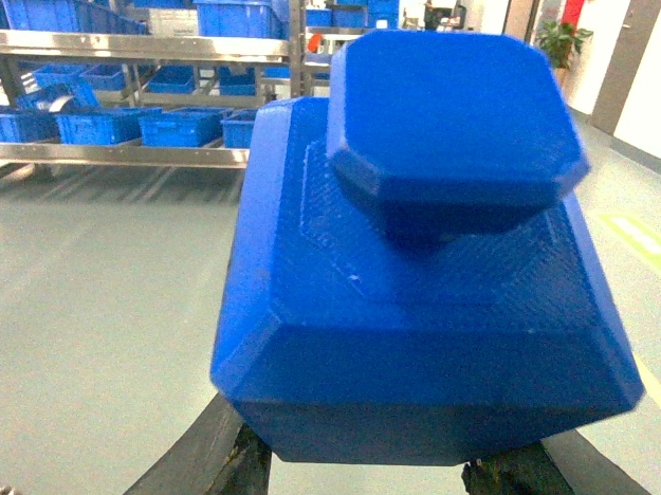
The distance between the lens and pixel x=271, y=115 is 7 centimetres.
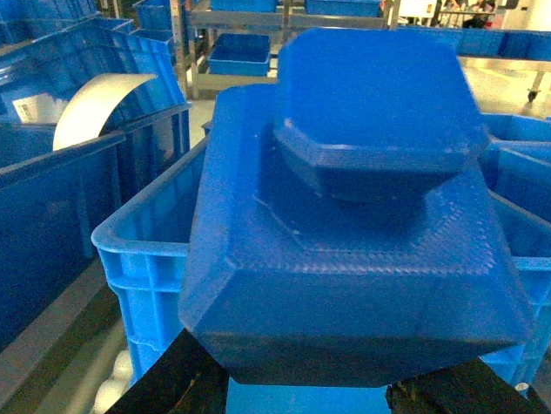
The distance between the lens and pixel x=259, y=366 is 7 centimetres.
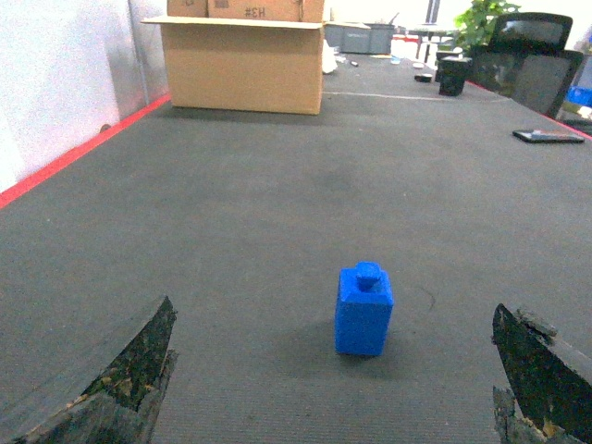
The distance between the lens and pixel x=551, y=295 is 45 centimetres.
